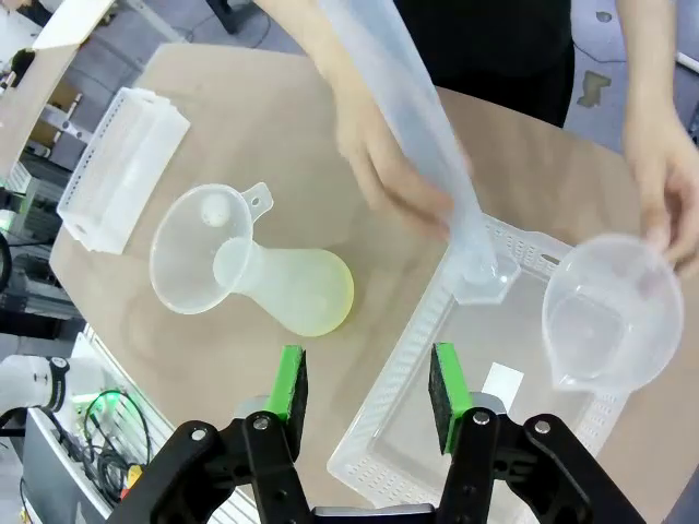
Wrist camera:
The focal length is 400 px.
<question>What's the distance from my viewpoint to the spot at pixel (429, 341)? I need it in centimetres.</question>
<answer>41.7 centimetres.</answer>
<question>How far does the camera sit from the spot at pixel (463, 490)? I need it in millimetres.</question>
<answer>I'd say 76 millimetres.</answer>
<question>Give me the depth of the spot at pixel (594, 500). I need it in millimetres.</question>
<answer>About 67 millimetres from the camera.</answer>
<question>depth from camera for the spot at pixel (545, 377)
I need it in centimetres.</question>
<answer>36.7 centimetres, roughly.</answer>
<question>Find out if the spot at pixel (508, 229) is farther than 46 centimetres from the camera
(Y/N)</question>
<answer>N</answer>
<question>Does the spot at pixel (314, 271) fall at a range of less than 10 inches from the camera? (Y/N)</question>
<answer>N</answer>
